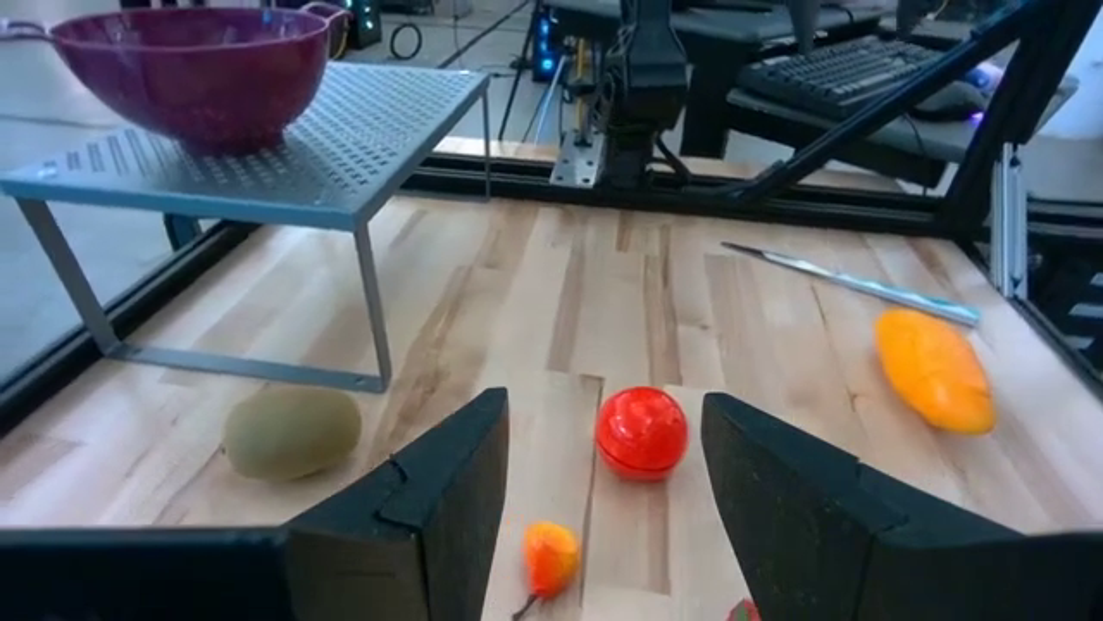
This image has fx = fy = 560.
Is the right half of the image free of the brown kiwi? Yes
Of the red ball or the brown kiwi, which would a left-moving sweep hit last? The brown kiwi
